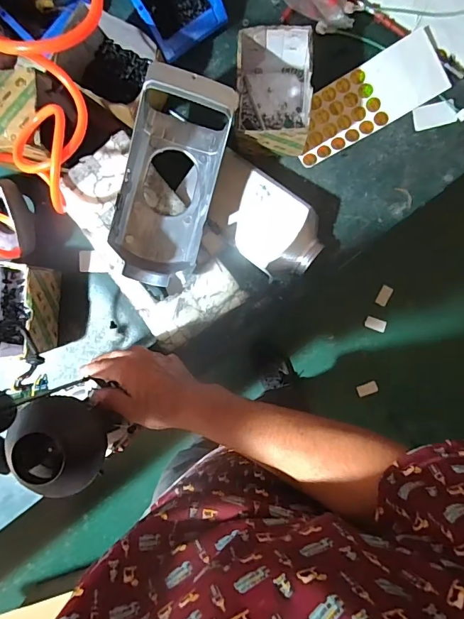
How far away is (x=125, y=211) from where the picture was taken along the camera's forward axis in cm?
57.1

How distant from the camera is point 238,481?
45.5cm

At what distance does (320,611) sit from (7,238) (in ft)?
2.26

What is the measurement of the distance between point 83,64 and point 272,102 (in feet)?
0.99

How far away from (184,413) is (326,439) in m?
0.15

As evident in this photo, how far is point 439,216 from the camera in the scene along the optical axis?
1273 mm

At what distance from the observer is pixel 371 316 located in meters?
1.33

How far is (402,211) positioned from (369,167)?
3.35 inches

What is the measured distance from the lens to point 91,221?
1.978ft

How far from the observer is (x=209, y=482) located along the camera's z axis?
460 millimetres

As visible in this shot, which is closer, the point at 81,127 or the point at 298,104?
the point at 81,127

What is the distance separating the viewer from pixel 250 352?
1299 mm

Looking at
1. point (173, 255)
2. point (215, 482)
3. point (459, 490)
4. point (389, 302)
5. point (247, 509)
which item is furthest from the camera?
point (389, 302)

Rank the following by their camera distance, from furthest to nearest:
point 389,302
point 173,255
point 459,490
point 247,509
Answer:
point 389,302, point 173,255, point 247,509, point 459,490

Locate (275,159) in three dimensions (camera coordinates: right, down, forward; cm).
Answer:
(6.9, -23.8, 63.1)

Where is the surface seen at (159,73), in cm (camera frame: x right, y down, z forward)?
(-8.9, -28.8, 48.6)

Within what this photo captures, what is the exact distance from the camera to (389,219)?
0.63 m

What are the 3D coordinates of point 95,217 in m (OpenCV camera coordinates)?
(-0.207, -0.139, 0.604)

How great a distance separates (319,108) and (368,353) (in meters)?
0.91

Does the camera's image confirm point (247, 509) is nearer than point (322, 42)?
Yes

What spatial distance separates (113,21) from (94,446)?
612 millimetres

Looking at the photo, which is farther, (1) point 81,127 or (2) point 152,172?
(2) point 152,172

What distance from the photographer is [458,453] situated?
301mm
